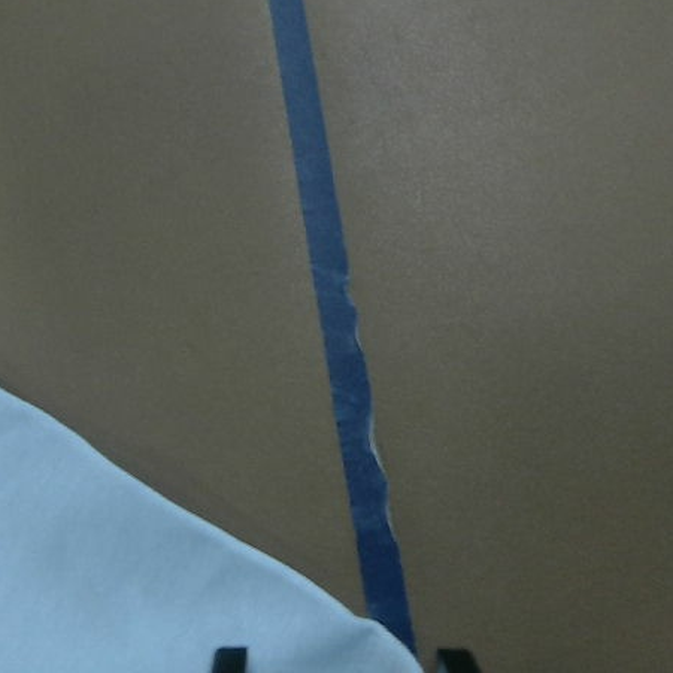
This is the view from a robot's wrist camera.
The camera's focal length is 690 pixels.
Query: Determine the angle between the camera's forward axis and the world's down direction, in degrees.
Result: 11°.
